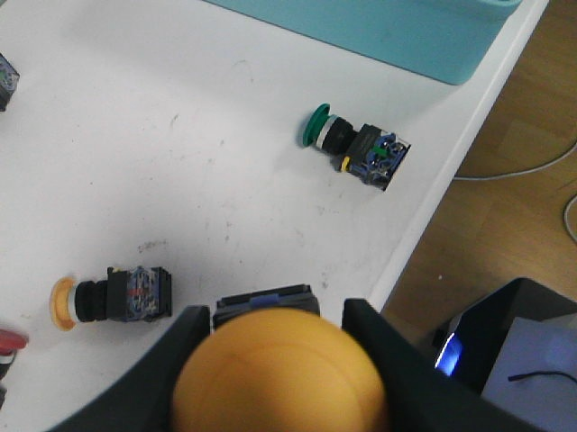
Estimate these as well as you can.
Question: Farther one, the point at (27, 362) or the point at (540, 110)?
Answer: Of the point at (27, 362) and the point at (540, 110), the one farther from the camera is the point at (540, 110).

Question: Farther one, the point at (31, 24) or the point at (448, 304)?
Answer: Of the point at (31, 24) and the point at (448, 304), the one farther from the camera is the point at (448, 304).

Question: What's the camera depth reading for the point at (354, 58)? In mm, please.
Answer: The camera sees the point at (354, 58) at a depth of 392 millimetres.

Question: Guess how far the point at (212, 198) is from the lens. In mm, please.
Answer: The estimated depth of the point at (212, 198) from the camera is 359 millimetres.

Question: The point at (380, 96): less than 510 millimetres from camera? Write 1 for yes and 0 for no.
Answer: 1

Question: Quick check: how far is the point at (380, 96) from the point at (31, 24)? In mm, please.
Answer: The actual distance between the point at (380, 96) and the point at (31, 24) is close to 353 millimetres.

